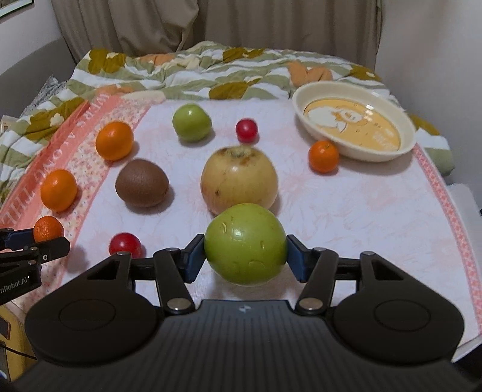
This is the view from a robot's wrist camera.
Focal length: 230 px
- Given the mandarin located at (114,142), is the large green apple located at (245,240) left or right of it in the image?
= right
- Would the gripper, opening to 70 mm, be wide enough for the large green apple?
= Yes.
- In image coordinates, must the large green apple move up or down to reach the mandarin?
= up
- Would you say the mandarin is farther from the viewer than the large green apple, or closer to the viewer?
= farther
